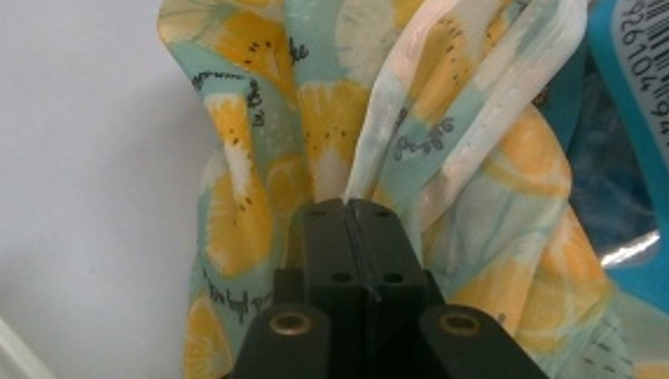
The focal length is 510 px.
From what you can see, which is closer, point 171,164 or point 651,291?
point 651,291

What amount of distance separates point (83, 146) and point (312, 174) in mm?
112

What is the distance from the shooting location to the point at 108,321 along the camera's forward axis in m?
0.171

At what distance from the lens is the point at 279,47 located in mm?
128

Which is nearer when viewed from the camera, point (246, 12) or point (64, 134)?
point (246, 12)

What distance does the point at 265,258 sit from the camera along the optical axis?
0.123m

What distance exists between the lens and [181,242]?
0.195m

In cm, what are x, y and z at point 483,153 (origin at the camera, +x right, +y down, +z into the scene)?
(2.9, -0.7, 10.1)

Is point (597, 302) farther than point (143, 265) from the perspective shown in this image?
No

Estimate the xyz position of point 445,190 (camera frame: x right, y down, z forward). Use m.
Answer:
(0.021, 0.000, 0.100)

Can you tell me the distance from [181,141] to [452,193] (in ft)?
0.470

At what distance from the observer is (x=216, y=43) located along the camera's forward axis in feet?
0.433

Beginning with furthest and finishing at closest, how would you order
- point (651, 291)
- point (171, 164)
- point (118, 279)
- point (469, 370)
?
1. point (171, 164)
2. point (118, 279)
3. point (651, 291)
4. point (469, 370)

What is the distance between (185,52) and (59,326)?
0.338 feet

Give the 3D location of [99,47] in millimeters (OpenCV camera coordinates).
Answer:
(-99, -60, 207)

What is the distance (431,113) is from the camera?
102mm

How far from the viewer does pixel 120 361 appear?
16.8 cm

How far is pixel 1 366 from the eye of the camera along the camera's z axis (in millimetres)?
148

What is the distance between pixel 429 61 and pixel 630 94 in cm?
3.9

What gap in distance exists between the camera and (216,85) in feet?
0.407

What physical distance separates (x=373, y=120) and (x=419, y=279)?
4.0 centimetres

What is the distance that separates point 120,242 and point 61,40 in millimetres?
88

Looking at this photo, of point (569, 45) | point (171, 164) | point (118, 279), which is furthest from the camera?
point (171, 164)
